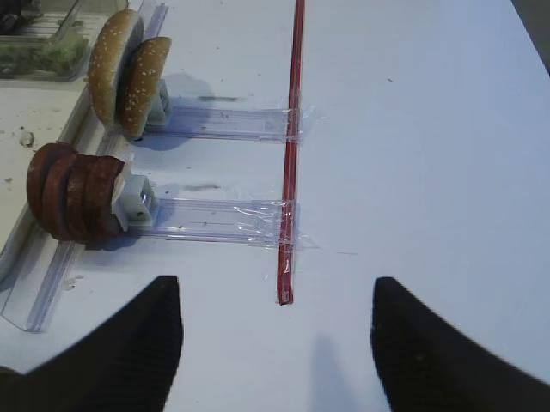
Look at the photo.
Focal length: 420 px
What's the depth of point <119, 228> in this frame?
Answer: 309 millimetres.
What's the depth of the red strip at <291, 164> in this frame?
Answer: 371 millimetres.
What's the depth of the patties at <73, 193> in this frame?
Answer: 280 millimetres.
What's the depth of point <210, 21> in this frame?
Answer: 499 millimetres.
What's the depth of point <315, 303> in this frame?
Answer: 296 millimetres.
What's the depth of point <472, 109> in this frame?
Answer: 413 millimetres.
